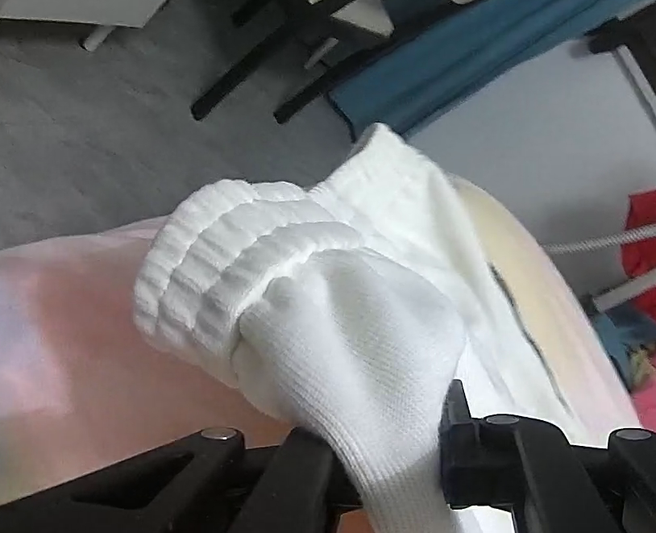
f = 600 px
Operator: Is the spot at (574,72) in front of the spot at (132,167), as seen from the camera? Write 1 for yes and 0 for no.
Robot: 0
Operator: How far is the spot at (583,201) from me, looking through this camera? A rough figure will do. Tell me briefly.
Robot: The spot at (583,201) sits 1.7 metres from the camera.
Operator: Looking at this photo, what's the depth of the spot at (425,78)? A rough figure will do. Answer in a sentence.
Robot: The estimated depth of the spot at (425,78) from the camera is 1.8 metres.
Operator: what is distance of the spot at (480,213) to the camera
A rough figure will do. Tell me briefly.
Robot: The depth of the spot at (480,213) is 0.6 metres.
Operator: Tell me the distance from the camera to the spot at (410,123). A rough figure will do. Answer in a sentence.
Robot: Looking through the camera, the spot at (410,123) is about 1.9 metres away.
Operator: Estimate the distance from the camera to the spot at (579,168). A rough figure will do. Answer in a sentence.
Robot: In this image, the depth of the spot at (579,168) is roughly 1.7 metres.
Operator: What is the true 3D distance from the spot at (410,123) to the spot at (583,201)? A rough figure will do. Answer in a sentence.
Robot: The vector from the spot at (410,123) to the spot at (583,201) has a length of 0.6 metres.
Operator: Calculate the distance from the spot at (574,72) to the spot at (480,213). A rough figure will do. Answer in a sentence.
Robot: The distance from the spot at (574,72) to the spot at (480,213) is 1.3 metres.
